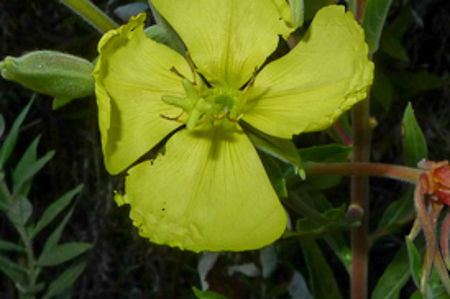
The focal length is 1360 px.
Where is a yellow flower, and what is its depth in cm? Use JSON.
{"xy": [219, 99], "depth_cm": 32.4}
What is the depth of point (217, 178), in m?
0.318
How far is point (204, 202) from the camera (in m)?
0.315
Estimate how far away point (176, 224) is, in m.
0.315
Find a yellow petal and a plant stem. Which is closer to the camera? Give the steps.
Yellow petal: at (206, 194), depth: about 31.6 cm
Plant stem: at (360, 4), depth: about 35.2 cm
Depths: 31.6 < 35.2
Answer: yellow petal
